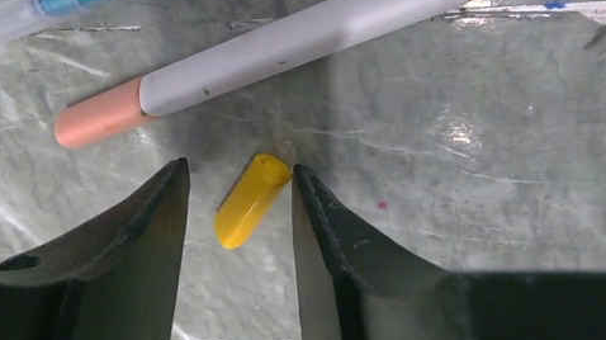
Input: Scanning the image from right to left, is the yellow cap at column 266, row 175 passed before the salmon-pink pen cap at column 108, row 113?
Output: yes
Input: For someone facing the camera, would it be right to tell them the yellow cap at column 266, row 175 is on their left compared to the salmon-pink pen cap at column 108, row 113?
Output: yes
